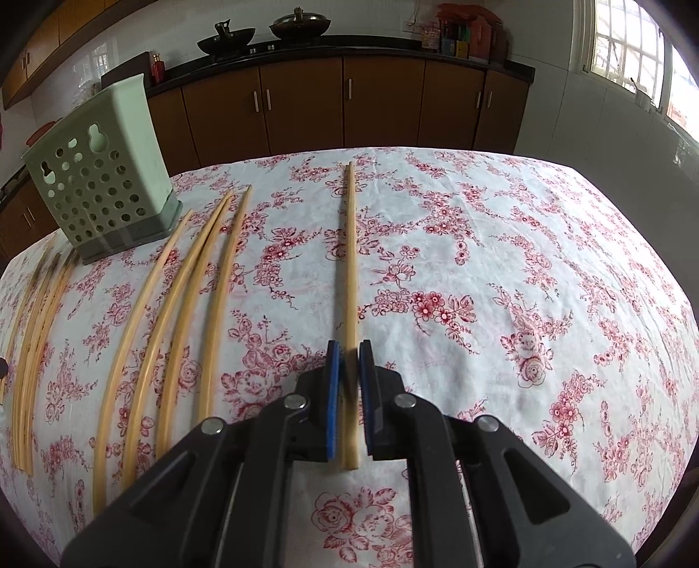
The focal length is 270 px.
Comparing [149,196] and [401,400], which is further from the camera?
[149,196]

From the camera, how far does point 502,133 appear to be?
1.275 m

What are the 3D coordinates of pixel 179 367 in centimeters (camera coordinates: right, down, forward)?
(-9.1, 4.5, 12.0)

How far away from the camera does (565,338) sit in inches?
5.12

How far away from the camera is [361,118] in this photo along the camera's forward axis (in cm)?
114.1

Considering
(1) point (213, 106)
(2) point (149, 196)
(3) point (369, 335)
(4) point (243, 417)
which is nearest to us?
(4) point (243, 417)

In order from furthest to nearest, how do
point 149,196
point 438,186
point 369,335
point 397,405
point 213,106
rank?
point 213,106, point 438,186, point 149,196, point 369,335, point 397,405

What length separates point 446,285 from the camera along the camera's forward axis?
15.9cm

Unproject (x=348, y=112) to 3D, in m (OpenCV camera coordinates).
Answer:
(0.000, -0.831, 1.103)

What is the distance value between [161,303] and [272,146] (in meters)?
1.252

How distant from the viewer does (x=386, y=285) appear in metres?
0.159

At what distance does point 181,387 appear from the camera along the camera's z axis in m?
0.113

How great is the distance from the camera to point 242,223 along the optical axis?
0.653ft

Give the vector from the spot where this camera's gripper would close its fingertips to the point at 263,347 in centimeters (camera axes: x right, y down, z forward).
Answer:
(-4.5, -0.5, 0.3)

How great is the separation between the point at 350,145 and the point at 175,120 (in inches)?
35.39

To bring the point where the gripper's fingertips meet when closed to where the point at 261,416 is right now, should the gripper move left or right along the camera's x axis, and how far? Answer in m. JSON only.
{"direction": "left", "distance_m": 0.027}

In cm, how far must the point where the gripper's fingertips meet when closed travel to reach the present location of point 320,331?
2.2

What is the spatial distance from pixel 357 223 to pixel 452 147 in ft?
4.900

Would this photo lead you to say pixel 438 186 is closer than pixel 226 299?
No

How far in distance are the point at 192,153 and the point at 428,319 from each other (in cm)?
139.5

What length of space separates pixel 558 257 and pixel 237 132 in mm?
1323

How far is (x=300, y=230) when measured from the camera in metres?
0.192

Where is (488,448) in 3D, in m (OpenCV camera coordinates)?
(0.038, 0.044, 0.056)

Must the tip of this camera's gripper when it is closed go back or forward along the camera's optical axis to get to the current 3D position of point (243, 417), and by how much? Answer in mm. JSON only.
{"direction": "back", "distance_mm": 22}

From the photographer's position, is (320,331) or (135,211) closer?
(320,331)

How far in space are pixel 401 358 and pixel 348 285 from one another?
0.054 meters

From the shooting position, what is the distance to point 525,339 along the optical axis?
5.17 inches
